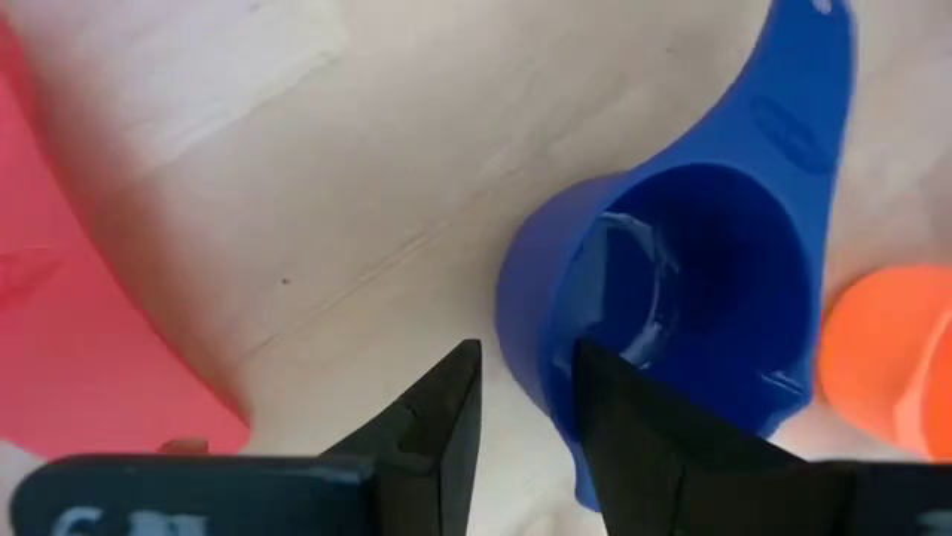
Aligning the claw with the red cup seen at (x=75, y=343) in the gripper's frame takes 8.4 centimeters to the left and 1.4 centimeters up.
Right now, the dark blue cup seen at (x=677, y=320) is 6.5 centimeters from the gripper tips.
